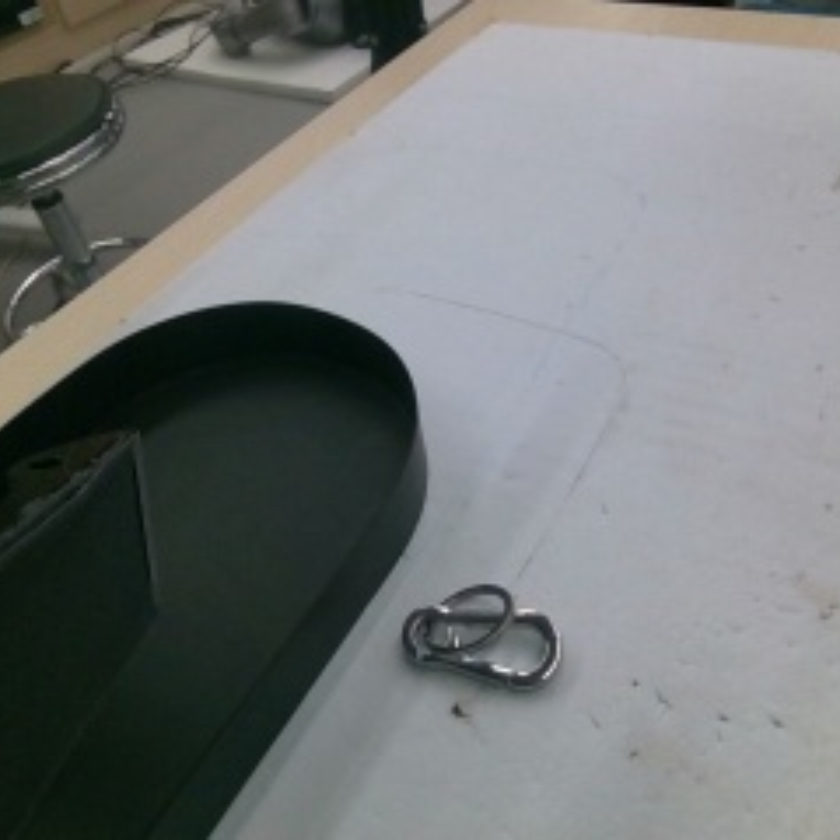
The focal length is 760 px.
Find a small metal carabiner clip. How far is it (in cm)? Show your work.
Location: (435, 645)
Edge pixels: (410, 613), (559, 652)
Apparent size = √((559 − 410)² + (652 − 613)²) = 154 px
Actual size ≈ 4.7 cm
Distance from the camera = focal length × actual size / apparent size = 760 × 4.7 / 154 = 23.2 cm
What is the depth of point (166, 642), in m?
0.248
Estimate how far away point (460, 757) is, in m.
0.213
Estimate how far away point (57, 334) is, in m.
0.409
